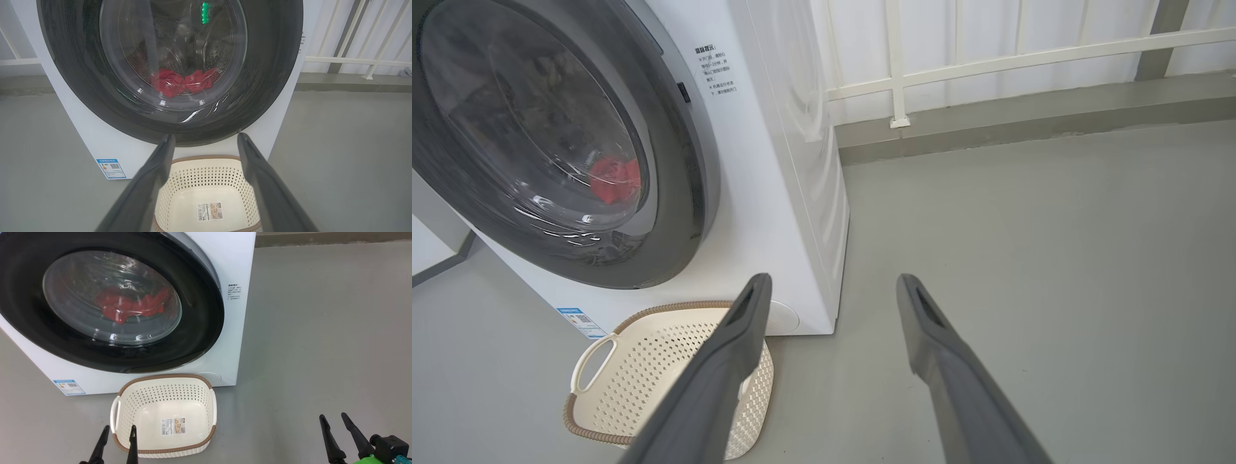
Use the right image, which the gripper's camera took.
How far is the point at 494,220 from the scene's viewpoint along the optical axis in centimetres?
49.5

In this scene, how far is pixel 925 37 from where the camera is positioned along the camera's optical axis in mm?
1118

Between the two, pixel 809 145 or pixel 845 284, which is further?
pixel 845 284

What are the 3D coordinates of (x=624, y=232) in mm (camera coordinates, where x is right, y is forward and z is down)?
(-303, 475, -41)

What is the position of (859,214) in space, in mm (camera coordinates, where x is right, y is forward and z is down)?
(108, 971, -140)

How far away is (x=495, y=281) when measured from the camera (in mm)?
1178

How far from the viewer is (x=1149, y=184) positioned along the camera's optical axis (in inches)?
30.54

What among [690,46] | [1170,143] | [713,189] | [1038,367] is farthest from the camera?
[1170,143]

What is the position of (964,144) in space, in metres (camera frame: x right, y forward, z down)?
(0.506, 1.138, -0.420)

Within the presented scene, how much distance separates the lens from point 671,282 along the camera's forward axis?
57.0cm

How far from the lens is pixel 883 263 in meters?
0.779

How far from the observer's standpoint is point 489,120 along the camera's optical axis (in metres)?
0.455

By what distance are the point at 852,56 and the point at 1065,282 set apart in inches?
41.80

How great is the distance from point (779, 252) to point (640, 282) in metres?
0.235

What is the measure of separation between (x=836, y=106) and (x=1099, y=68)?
98.7 cm

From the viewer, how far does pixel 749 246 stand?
1.593ft

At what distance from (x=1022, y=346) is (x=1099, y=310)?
16.5 centimetres

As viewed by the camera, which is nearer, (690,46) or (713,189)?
(690,46)

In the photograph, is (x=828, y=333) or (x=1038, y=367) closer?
(x=1038, y=367)

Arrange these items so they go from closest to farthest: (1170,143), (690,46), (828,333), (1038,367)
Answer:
(690,46), (1038,367), (828,333), (1170,143)

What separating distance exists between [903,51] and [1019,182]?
0.666 m

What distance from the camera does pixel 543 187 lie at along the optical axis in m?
0.510

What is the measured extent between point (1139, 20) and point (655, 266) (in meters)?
1.562
